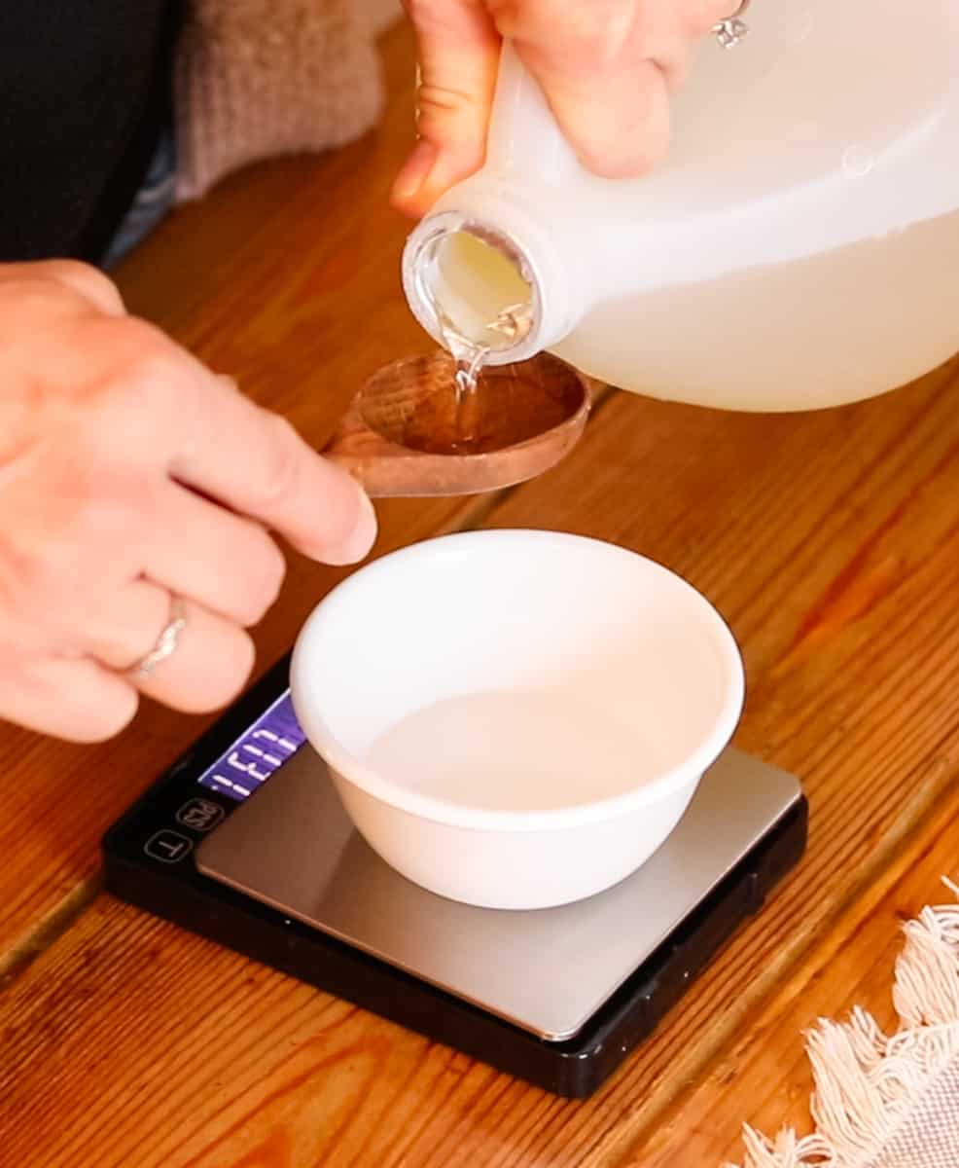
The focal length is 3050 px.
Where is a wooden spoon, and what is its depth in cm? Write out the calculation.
Pixel: (461, 430)
Opposite edges: (326, 449), (589, 404)
Span in pixels = √((589 − 326)² + (449 − 404)²) = 267 px
Actual span ≈ 5.6 cm
Distance from the camera = focal length × actual span ÷ span in pixels = 3050 × 5.6 ÷ 267 = 64.0 cm
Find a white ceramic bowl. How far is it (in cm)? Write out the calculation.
Pixel: (544, 664)
Opposite edges: (296, 706), (736, 716)
Span in pixels = √((736 − 296)² + (716 − 706)²) = 440 px
Actual span ≈ 9.3 cm
Distance from the camera = focal length × actual span ÷ span in pixels = 3050 × 9.3 ÷ 440 = 64.5 cm
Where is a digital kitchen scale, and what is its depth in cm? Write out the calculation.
Pixel: (436, 950)
Opposite edges: (103, 845), (721, 944)
Span in pixels = √((721 − 103)² + (944 − 845)²) = 626 px
Actual span ≈ 12.7 cm
Distance from the camera = focal length × actual span ÷ span in pixels = 3050 × 12.7 ÷ 626 = 61.9 cm
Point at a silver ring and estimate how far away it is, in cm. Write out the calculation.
Pixel: (163, 641)
Opposite edges: (140, 678), (185, 605)
Span in pixels = √((185 − 140)² + (678 − 605)²) = 86 px
Actual span ≈ 1.6 cm
Distance from the camera = focal length × actual span ÷ span in pixels = 3050 × 1.6 ÷ 86 = 56.7 cm
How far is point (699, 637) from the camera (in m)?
0.62
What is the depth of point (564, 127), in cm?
59.8
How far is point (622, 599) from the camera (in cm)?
64.5
